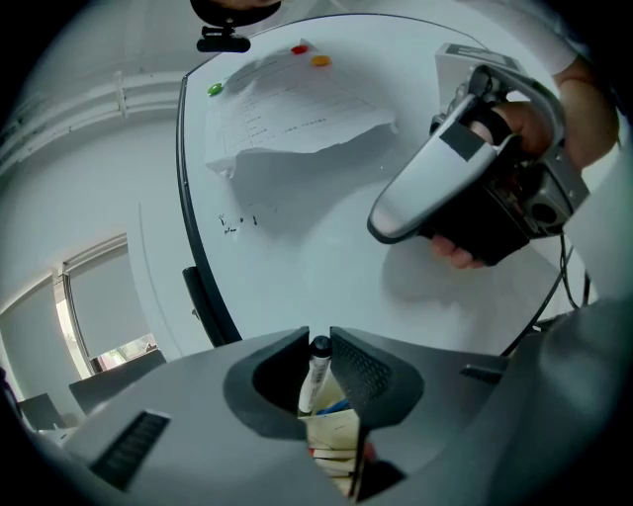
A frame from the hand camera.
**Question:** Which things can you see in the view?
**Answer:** Whiteboard, sheet of paper, coloured magnets, marker, hand-held gripper, person's hand, window

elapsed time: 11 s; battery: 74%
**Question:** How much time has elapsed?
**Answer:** 11 s

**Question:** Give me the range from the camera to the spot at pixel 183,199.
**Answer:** 6.0 inches

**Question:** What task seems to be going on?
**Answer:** Someone seems to be using hand-held grippers to handle a marker at a whiteboard.

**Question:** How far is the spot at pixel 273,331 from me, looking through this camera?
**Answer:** 5.6 inches

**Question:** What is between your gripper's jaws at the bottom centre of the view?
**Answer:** A white marker with a black cap

